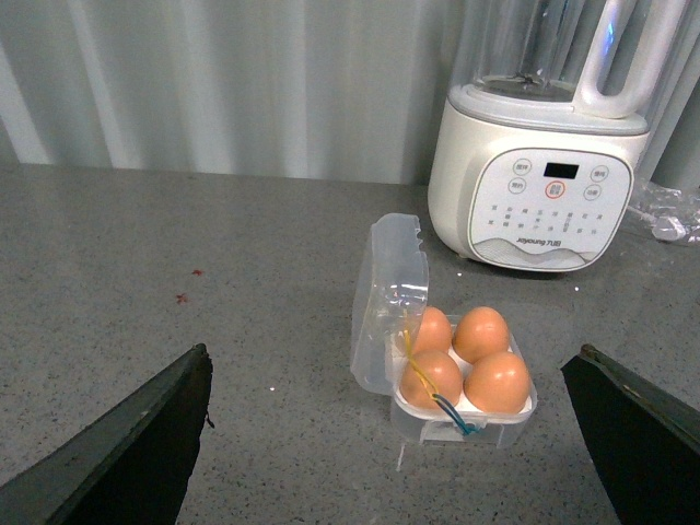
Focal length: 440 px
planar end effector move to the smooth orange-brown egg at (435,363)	right: 4.8 centimetres, down: 12.8 centimetres
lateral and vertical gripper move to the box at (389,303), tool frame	right: 1.4 centimetres, down: 7.1 centimetres
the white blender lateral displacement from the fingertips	right: 17.0 centimetres
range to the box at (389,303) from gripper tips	14.7 centimetres
